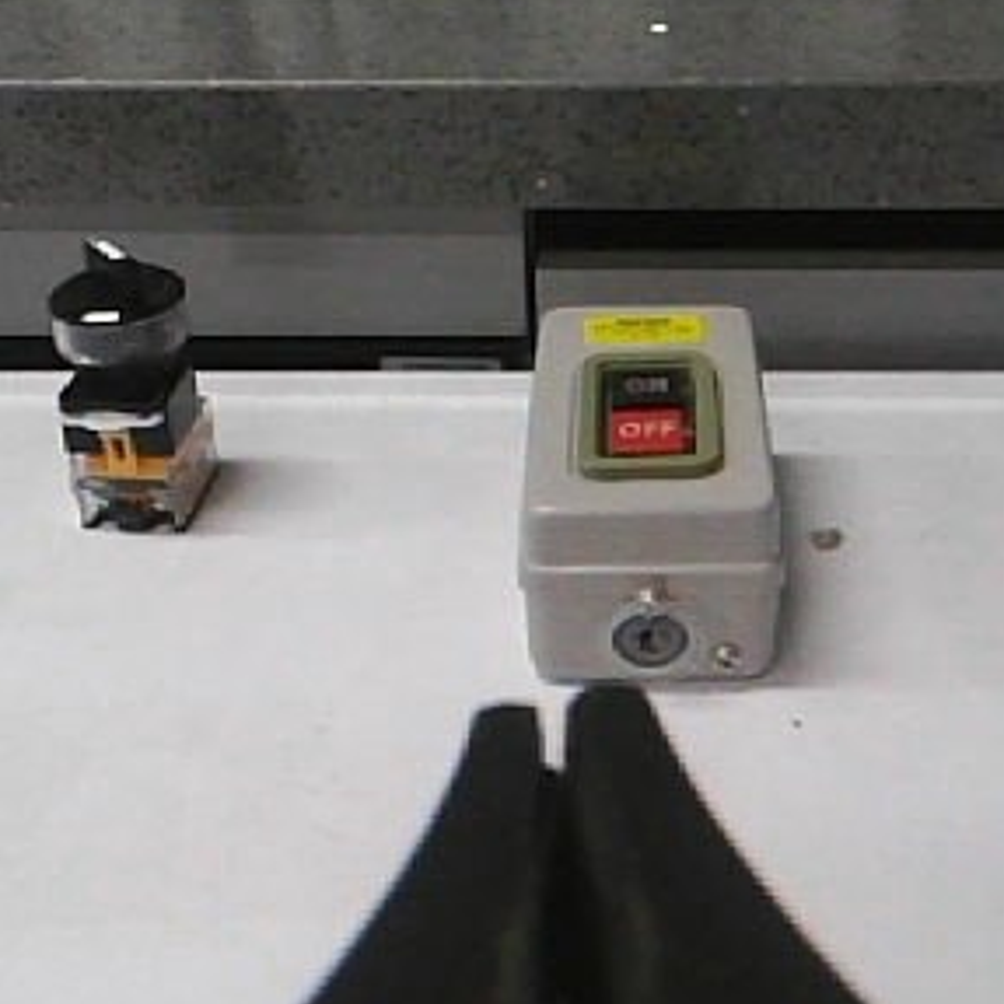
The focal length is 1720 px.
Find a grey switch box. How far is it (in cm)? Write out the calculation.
Location: (652, 519)
Edges: (522, 495), (774, 495)
Apparent size = 774 - 522 = 252 px
Real size ≈ 5.6 cm
Depth = focal length × real size / apparent size = 1720 × 5.6 / 252 = 38.2 cm
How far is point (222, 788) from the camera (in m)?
0.37
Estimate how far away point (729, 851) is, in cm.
9.1
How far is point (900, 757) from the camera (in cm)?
37.5
